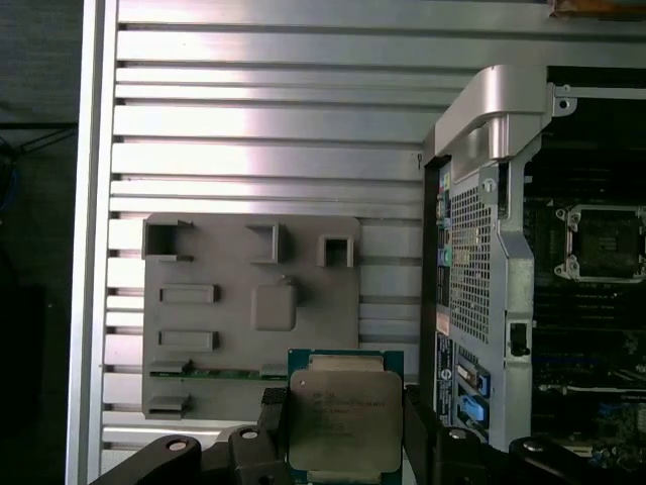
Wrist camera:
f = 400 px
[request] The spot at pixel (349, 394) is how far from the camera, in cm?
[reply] ~15.0cm
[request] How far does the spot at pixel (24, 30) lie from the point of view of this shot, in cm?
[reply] ~130.5cm
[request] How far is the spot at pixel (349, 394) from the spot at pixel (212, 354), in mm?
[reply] ~286mm
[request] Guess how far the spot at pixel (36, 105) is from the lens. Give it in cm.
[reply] ~129.7cm
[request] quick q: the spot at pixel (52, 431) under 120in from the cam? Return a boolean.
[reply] True
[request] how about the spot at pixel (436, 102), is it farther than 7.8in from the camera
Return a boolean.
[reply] True
